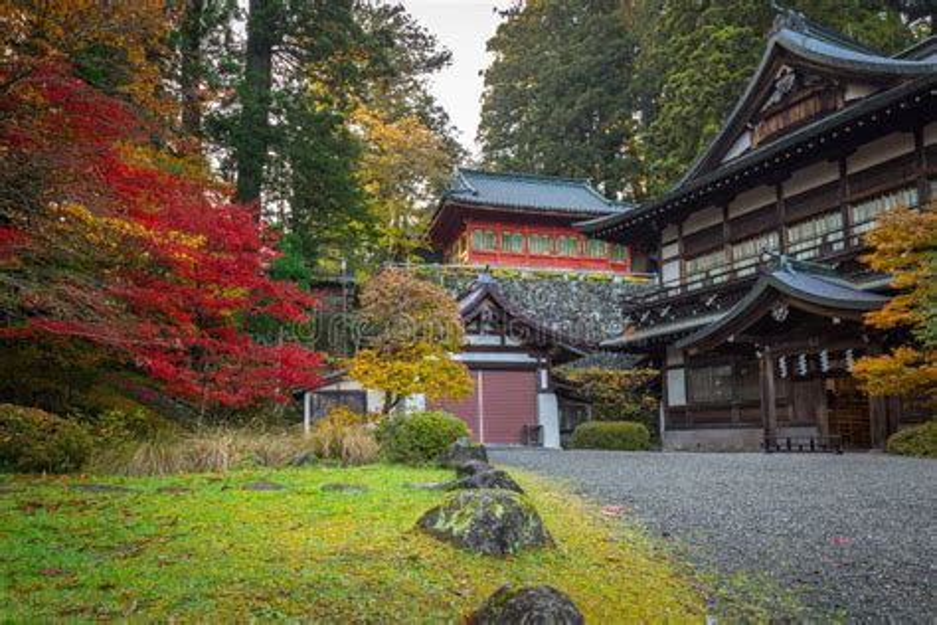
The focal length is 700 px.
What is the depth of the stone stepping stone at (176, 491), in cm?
729.3
